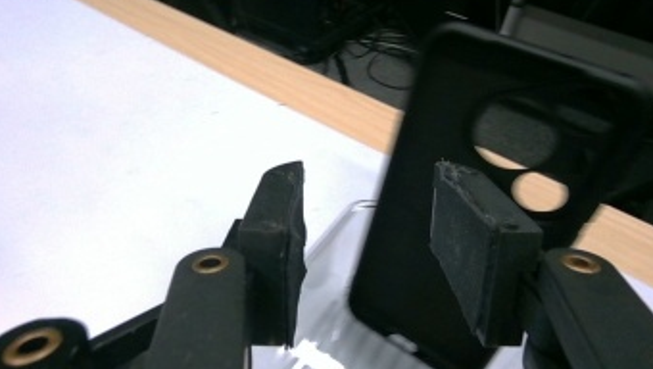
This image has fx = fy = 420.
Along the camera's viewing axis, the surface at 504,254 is 7.2 centimetres out.
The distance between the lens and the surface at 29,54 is 41.6 centimetres.
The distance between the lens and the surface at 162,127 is 35.4 centimetres.
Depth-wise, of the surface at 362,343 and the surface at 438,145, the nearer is the surface at 438,145.
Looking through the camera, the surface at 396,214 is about 19.2 centimetres away.
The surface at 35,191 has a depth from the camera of 29.2 centimetres.
